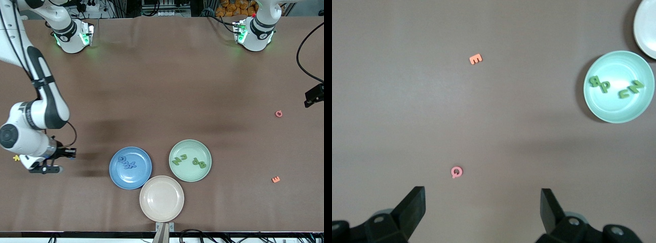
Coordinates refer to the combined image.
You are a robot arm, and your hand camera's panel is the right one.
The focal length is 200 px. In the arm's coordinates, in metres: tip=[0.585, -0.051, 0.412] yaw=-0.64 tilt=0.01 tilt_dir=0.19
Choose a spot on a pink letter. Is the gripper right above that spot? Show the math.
Pink letter: pixel (456, 172)
Going straight down, the gripper lands at: (491, 133)
Offset right in the picture ≈ -0.106 m
Offset up in the picture ≈ -0.119 m
Picture right, in the arm's axes = (cos(yaw), sin(yaw)) = (cos(-0.64), sin(-0.64)) = (0.802, -0.597)
Picture up, in the arm's axes = (-sin(yaw), cos(yaw)) = (0.597, 0.802)
Move = offset right · picture right + offset up · picture up = -0.106 · (0.802, -0.597) + (-0.119) · (0.597, 0.802) = (-0.156, -0.032) m
New position = tip + move = (0.585, -0.051) + (-0.156, -0.032) = (0.429, -0.083) m
Length of the move = √((-0.156)² + (-0.032)²) = 0.159 m
Lined up (within 0.02 m)? 0.159 ≥ 0.02, so no
